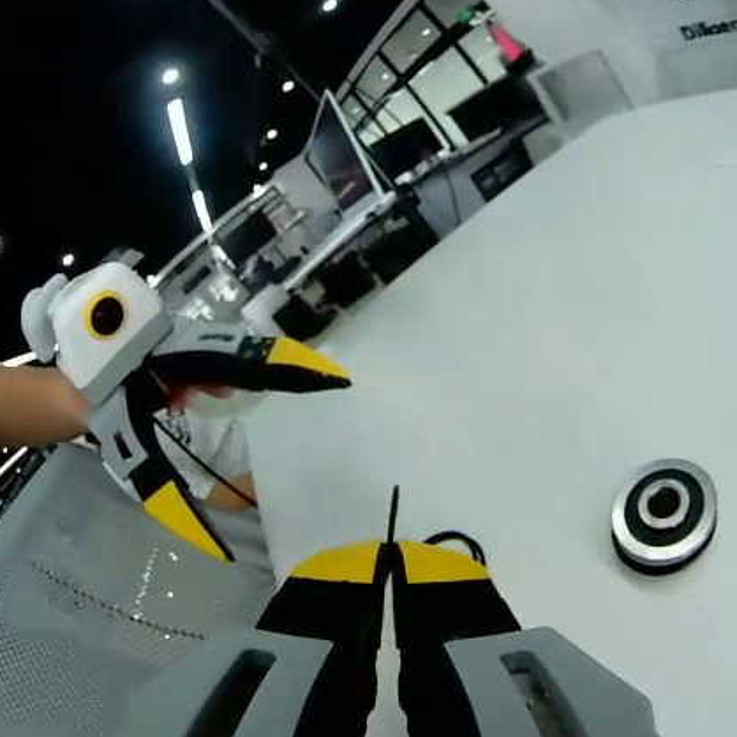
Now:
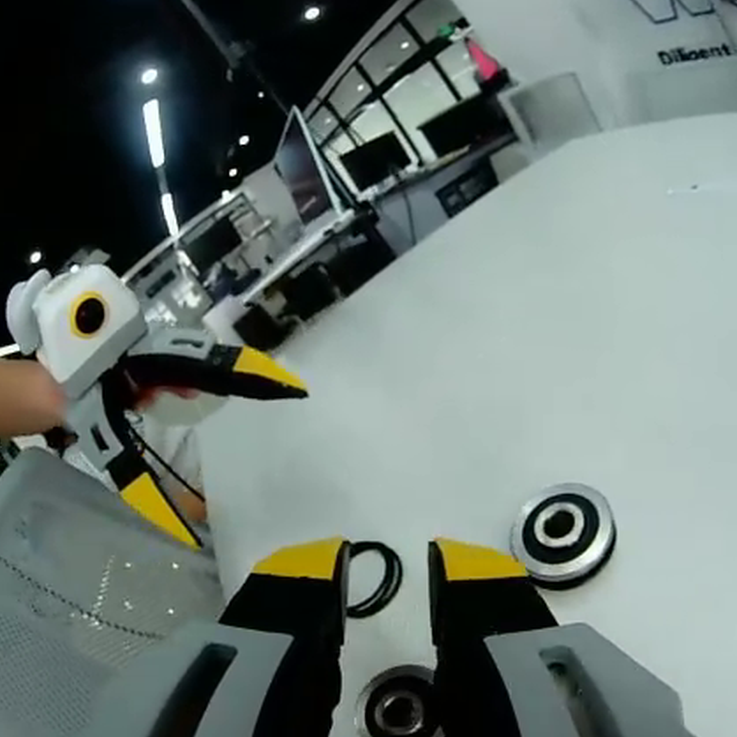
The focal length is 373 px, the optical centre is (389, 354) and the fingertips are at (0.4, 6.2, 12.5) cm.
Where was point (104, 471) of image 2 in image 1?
[127, 480]
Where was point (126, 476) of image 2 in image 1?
[149, 486]
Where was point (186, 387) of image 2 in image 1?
[218, 384]
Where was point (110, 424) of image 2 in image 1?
[133, 429]
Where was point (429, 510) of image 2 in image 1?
[502, 500]
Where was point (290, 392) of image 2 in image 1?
[330, 382]
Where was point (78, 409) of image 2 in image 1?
[101, 415]
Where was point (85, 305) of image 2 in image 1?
[101, 306]
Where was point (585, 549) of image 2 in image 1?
[690, 531]
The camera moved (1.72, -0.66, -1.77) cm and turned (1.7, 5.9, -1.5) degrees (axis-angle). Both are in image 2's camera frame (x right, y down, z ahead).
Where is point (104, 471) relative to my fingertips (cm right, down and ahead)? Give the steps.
In image 1: (127, 480)
Lens distortion: too large to triangulate
Estimated depth ~ 14.9 cm
Right of the camera ~ -15.1 cm
Down from the camera ~ 6.2 cm
From the fingertips = (right, down, depth) - fingertips = (-15.1, 6.2, 14.9) - (0.4, 6.2, 12.5) = (-15.5, 0.0, 2.4) cm
Between the fingers? no
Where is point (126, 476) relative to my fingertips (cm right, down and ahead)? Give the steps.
In image 1: (149, 486)
Lens distortion: too large to triangulate
Estimated depth ~ 15.1 cm
Right of the camera ~ -13.6 cm
Down from the camera ~ 6.3 cm
From the fingertips = (right, down, depth) - fingertips = (-13.6, 6.3, 15.1) - (0.4, 6.2, 12.5) = (-14.0, 0.1, 2.6) cm
Between the fingers? no
